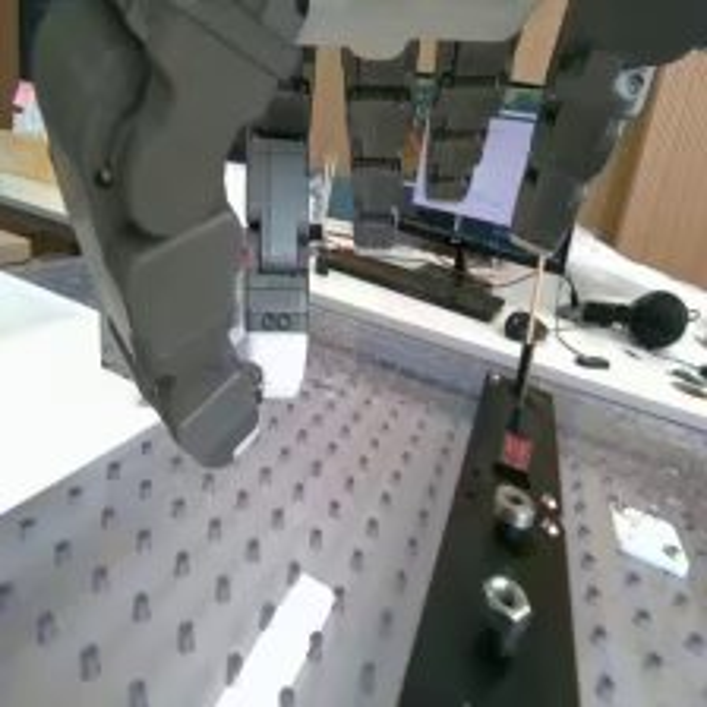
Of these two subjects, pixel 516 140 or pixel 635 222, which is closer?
pixel 516 140

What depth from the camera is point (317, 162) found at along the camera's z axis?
9.838 feet

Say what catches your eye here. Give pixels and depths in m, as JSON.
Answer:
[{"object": "container", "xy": [61, 386], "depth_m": 0.263}]

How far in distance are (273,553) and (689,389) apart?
861 millimetres

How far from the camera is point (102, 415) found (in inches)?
11.24

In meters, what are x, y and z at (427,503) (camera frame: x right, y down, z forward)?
(0.045, 0.074, 0.281)

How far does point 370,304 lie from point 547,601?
0.701 metres

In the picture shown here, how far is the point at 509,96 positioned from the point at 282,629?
3.712 ft

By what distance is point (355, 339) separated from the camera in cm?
50.6

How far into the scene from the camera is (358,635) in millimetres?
195

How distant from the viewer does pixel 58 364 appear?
260 millimetres

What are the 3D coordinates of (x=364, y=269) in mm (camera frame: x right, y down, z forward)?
(16, -154, 1080)

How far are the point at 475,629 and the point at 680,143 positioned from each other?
2654mm

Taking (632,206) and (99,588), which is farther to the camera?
(632,206)

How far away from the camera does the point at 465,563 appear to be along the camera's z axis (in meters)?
0.231

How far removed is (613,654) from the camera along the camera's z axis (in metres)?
0.209

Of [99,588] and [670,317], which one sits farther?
[670,317]

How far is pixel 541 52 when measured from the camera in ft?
7.955
